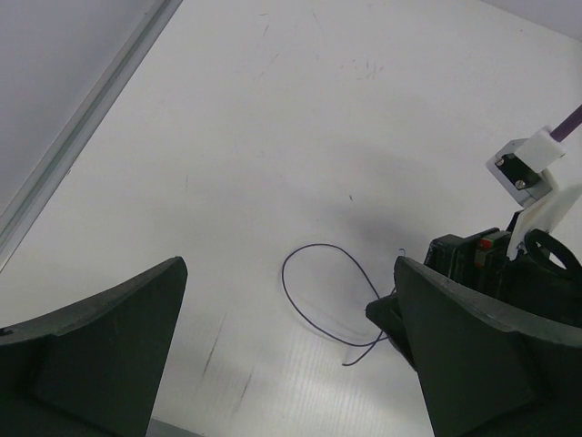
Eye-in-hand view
**How far would my fingertips travel in a straight line to get to the metal strip at (x=45, y=179), in inches? A rough figure will do.**
Roughly 15 inches

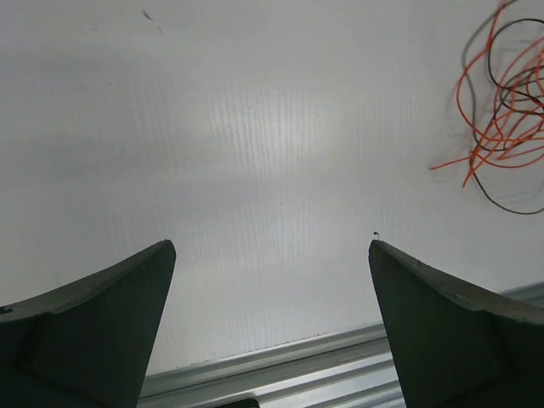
**How far would my fingertips travel in a straight line to get to the metal strip at (x=344, y=370), in inches? A rough figure will do.**
Roughly 10 inches

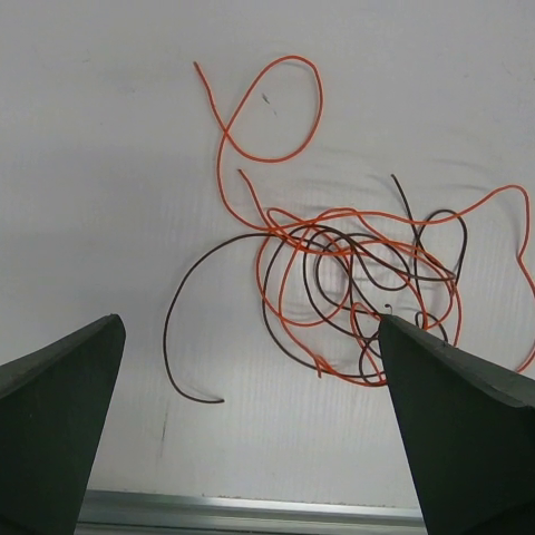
**How far would my fingertips travel in a straight line to get to the metal strip, in inches? A rough figure will do.**
Roughly 9 inches

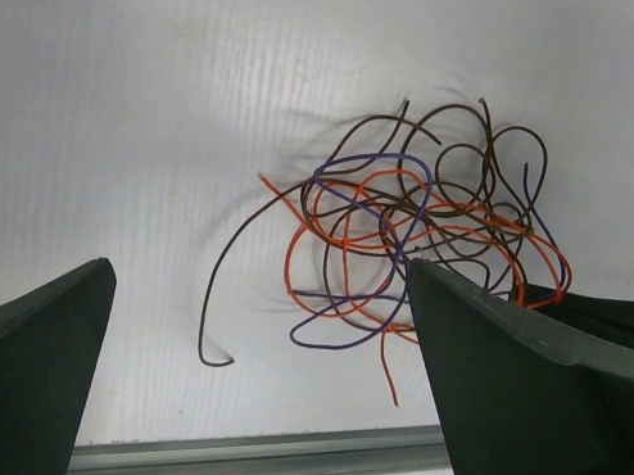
**How far would my fingertips travel in a straight line to get to the metal strip, in inches? A rough figure will do.**
Roughly 9 inches

